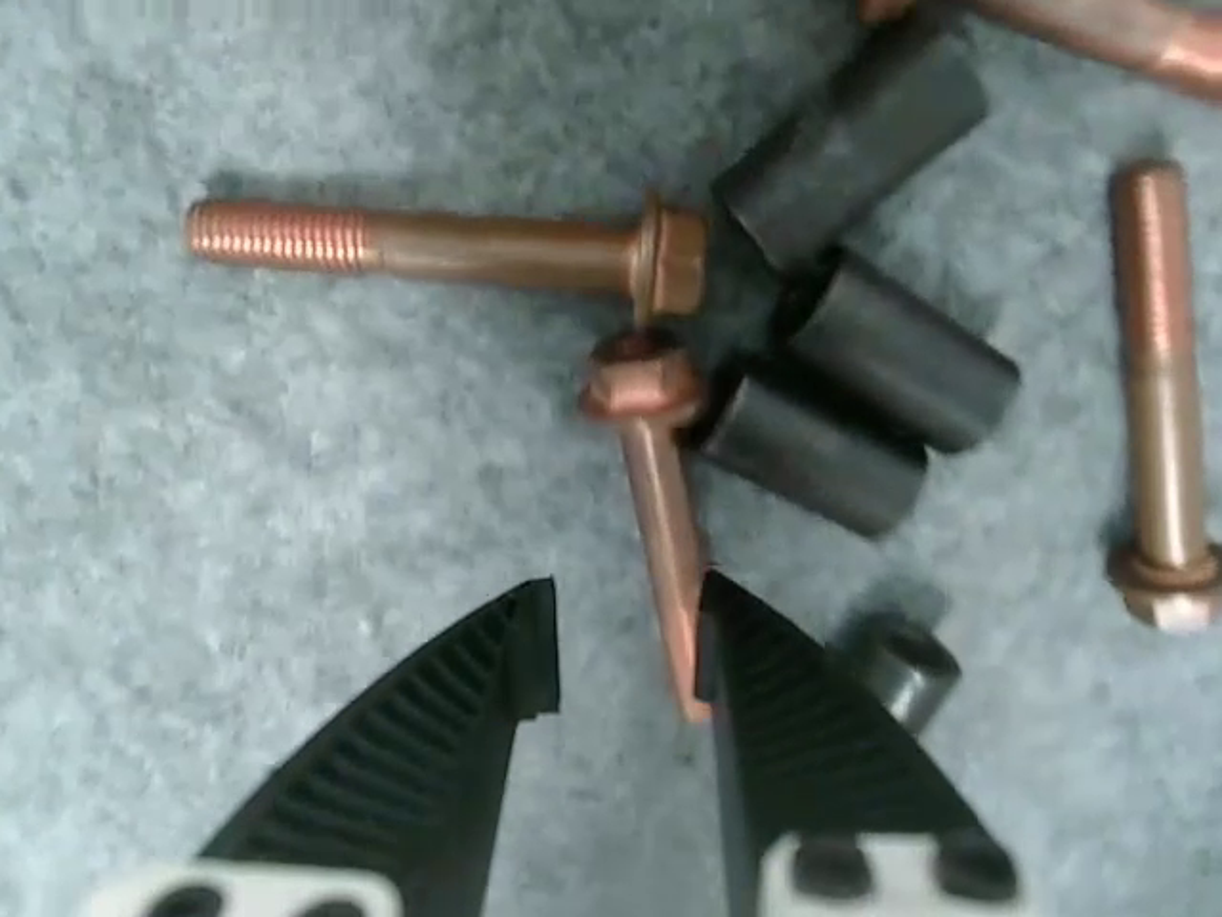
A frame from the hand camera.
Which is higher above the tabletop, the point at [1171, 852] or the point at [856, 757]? the point at [856, 757]
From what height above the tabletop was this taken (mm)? 135 mm
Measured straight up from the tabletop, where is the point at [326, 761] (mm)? 63 mm
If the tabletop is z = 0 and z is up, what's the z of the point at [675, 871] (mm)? 0 mm
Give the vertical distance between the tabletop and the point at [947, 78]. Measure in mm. 16 mm
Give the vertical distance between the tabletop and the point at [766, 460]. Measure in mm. 16 mm
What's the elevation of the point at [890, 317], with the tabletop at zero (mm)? 16 mm
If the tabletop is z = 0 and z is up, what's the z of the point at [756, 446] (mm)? 16 mm
